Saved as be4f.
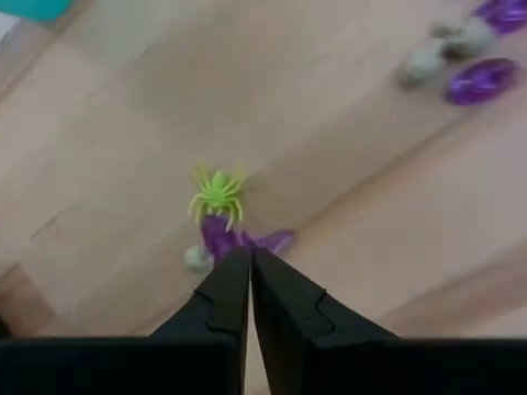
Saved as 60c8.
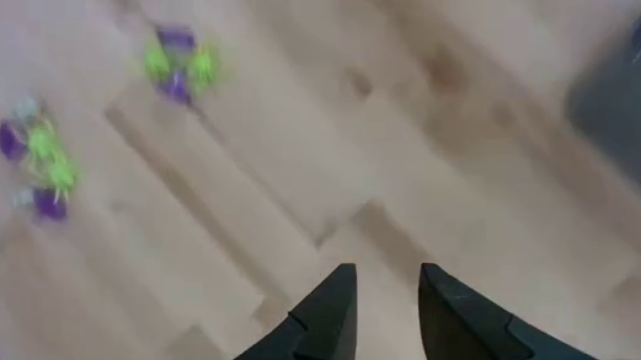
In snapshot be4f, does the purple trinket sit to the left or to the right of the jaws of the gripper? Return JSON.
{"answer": "right"}

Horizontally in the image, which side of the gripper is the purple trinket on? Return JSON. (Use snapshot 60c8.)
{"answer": "left"}

